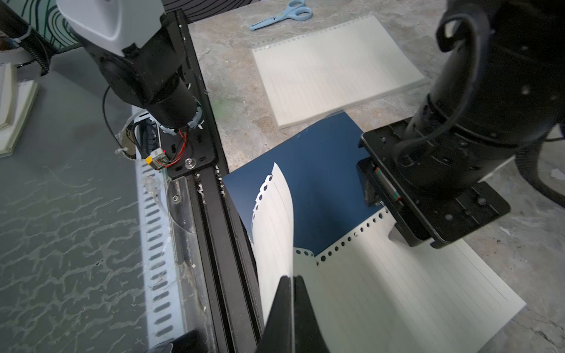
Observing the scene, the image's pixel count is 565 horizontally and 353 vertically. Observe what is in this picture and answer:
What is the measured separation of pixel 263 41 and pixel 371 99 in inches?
9.65

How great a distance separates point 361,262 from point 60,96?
575 mm

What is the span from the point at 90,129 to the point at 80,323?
271 mm

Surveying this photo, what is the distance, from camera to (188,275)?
0.238m

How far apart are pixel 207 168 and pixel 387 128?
23.9 centimetres

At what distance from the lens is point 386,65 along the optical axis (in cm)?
36.1

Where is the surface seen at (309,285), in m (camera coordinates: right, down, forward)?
(0.026, 0.110, 0.211)

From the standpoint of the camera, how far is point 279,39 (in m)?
0.405

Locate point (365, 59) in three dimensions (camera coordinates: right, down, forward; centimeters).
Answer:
(14.9, -19.8, 36.8)

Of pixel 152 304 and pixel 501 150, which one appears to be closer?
pixel 501 150

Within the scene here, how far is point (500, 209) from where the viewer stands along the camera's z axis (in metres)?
0.151

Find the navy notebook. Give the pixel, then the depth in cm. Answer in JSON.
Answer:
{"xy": [321, 158], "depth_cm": 28.7}

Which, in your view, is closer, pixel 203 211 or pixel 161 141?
pixel 203 211

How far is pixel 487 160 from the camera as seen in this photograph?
0.117 m

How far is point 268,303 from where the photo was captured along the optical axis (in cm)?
10.2

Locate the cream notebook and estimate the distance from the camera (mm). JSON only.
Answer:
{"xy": [333, 67], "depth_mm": 363}

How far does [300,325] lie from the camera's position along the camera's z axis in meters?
0.066

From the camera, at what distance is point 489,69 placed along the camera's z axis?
9.3cm

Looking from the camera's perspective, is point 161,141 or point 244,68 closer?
point 161,141
